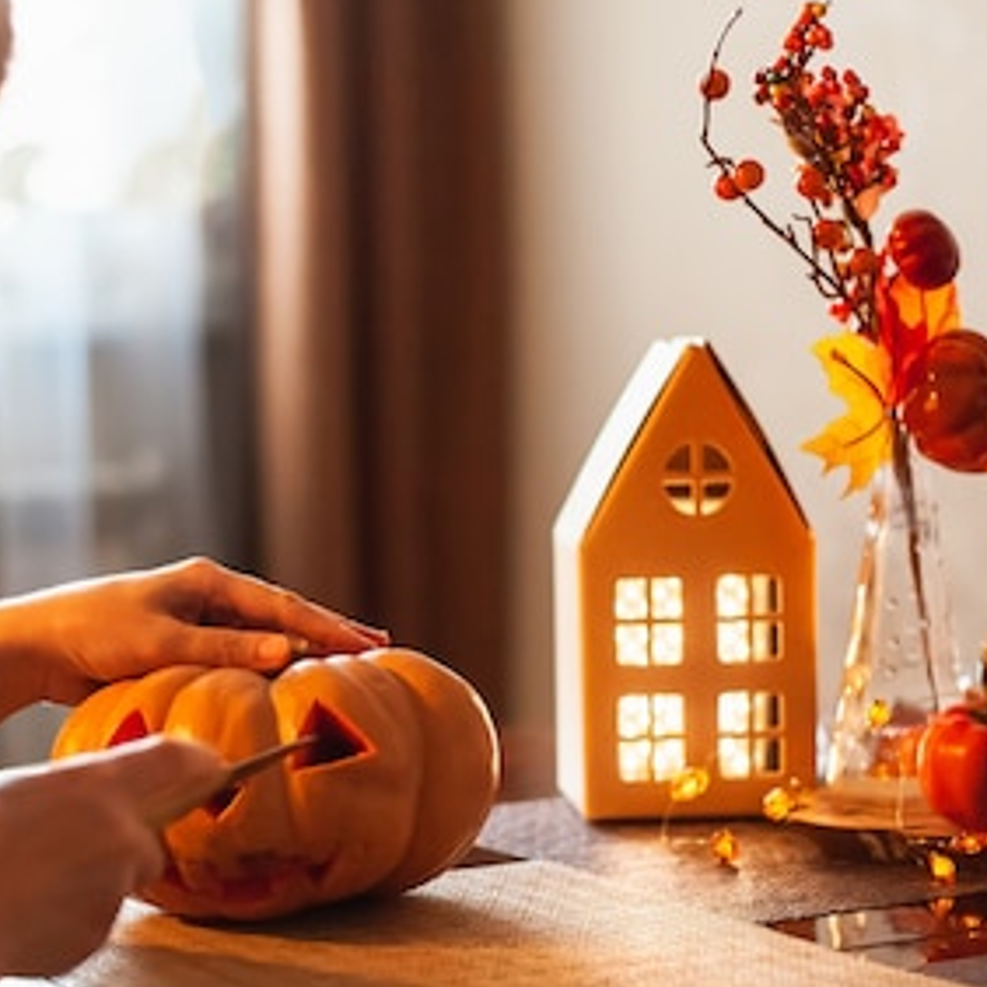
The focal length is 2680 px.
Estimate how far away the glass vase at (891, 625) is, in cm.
155.2
